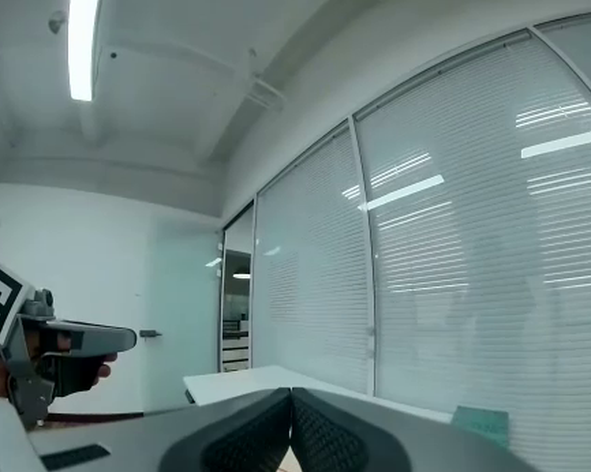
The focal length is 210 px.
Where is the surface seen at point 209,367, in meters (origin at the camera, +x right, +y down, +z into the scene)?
(-1.022, 1.511, 1.975)

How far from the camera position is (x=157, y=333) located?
70.11 inches

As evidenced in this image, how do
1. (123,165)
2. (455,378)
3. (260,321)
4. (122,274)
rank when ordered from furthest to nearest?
(123,165), (122,274), (260,321), (455,378)

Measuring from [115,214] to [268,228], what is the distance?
1.917 m

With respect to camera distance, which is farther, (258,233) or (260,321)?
(258,233)

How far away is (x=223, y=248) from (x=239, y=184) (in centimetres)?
84.1

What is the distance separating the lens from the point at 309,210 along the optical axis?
135.0 centimetres

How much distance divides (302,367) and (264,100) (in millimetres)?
2486

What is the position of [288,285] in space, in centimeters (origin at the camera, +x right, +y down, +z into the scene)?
(-4.4, 32.3, 131.4)

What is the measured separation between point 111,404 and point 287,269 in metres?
2.375

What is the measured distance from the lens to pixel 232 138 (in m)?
2.936

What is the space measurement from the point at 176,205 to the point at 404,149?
2.592 m

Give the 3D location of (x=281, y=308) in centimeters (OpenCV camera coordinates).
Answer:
(-9.0, 48.4, 130.7)

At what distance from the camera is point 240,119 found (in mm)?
2664

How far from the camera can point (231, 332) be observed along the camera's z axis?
2.272 m

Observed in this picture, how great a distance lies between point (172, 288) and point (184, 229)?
0.759 metres

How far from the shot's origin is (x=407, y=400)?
1.853 feet

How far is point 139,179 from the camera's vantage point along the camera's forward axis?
234.4 centimetres

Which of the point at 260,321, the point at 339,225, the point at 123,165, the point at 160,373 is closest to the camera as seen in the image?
the point at 339,225

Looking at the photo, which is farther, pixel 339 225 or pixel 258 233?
pixel 258 233

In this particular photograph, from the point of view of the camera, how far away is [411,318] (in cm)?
68.1

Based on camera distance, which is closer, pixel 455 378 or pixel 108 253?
pixel 455 378

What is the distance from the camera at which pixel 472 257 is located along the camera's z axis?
0.579m
